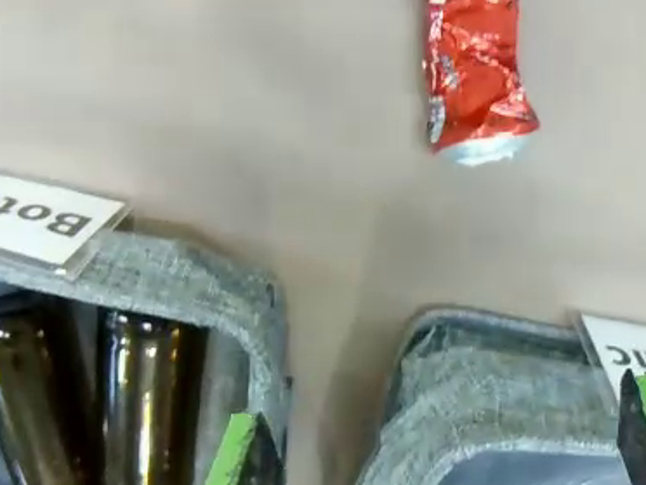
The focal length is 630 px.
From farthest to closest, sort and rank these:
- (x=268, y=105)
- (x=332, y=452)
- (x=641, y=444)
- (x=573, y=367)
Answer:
(x=332, y=452), (x=268, y=105), (x=573, y=367), (x=641, y=444)

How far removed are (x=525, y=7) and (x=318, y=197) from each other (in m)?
0.14

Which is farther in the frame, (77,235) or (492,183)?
(492,183)

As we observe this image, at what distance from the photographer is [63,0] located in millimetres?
304

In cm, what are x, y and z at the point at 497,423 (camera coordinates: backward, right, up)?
(-23.5, 6.8, -7.2)

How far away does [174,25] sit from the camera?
1.001ft

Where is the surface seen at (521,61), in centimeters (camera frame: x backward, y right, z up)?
(-30.2, 10.0, 9.3)

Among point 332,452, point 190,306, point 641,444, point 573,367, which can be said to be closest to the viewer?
point 641,444

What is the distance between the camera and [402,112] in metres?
0.31

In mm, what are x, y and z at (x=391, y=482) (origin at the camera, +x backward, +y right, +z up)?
(-254, 27, -102)

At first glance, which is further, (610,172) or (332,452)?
(332,452)

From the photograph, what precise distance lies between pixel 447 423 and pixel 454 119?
13.2 centimetres

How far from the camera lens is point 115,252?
0.27 meters

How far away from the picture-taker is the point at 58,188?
31.8 centimetres

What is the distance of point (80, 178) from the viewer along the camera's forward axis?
32.2 centimetres

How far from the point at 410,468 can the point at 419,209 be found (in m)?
0.13

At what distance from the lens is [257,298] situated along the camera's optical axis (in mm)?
304

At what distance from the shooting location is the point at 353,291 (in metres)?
0.33

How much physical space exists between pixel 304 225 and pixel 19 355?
6.36 inches

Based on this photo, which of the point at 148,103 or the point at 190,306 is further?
the point at 148,103

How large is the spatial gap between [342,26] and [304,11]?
2.1cm

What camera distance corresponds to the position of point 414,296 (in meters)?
0.33

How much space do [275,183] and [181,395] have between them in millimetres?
115
